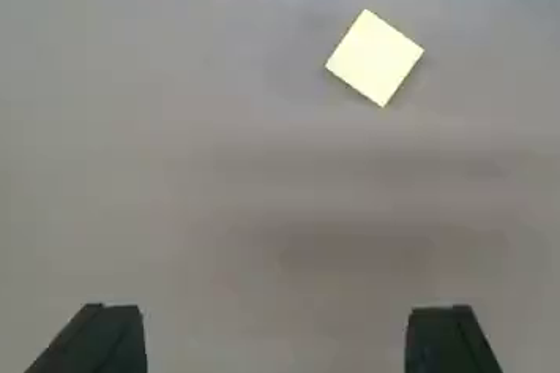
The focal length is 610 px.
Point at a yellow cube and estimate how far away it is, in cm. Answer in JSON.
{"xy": [374, 56], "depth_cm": 51.8}
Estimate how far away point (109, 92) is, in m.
0.594
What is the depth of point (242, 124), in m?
0.591
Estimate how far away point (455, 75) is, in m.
0.573
